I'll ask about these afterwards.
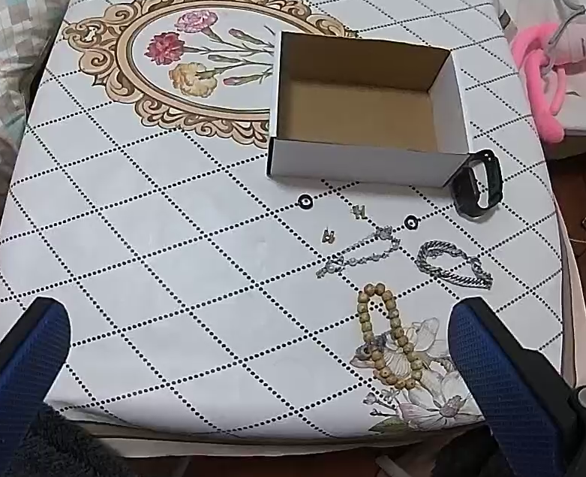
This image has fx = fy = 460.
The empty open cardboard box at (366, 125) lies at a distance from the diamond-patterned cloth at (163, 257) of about 23.8 cm.
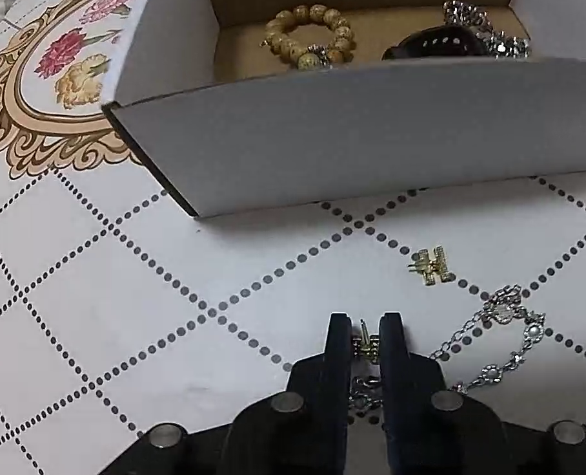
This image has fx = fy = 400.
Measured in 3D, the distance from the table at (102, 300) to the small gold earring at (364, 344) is 10.7 cm.
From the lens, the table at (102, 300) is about 15.1 cm away.
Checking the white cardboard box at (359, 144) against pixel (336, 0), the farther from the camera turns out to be pixel (336, 0).
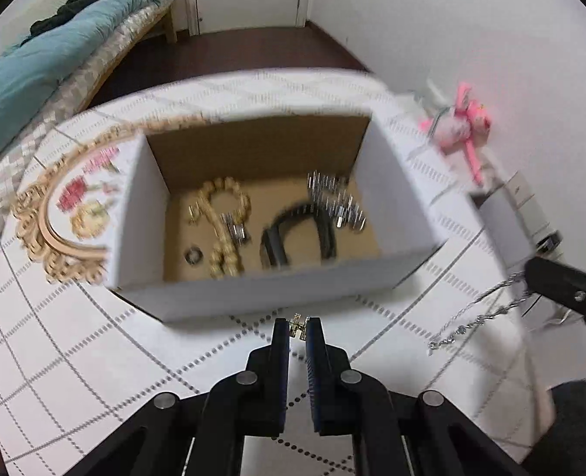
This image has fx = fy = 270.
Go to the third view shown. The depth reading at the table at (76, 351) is 14.2 cm.
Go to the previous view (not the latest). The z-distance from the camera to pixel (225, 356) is 13.6 cm.
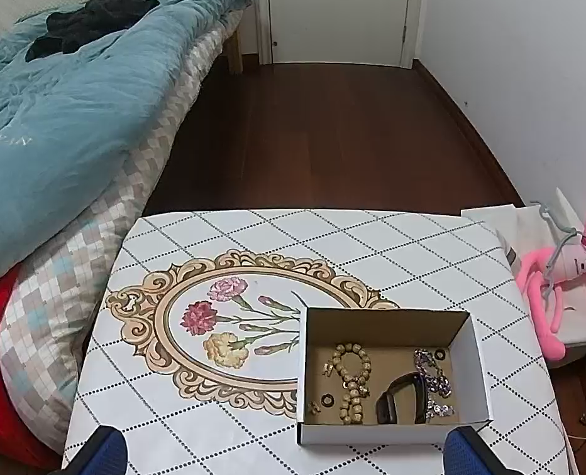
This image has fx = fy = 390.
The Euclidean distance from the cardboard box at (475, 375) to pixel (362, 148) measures 129.7 cm.
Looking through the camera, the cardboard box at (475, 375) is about 33.0 cm away.
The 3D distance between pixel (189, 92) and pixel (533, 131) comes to 107.4 cm.
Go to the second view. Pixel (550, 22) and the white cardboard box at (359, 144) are 13.1 cm apart.
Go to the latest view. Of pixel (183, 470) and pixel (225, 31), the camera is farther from pixel (225, 31).
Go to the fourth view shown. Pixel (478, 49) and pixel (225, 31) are 105.6 cm apart.
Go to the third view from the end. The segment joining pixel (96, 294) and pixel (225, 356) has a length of 6.4 cm.
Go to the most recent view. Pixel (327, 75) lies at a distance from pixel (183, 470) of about 217.6 cm.
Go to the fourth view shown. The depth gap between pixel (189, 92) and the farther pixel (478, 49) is 39.1 cm.
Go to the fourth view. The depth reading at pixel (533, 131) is 108.4 cm.
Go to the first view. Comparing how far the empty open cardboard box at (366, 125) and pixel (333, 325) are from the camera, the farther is the empty open cardboard box at (366, 125).
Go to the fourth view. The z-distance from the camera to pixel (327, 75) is 211.4 cm.
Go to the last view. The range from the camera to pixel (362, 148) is 152.5 cm.
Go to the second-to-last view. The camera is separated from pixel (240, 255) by 19.3 cm.
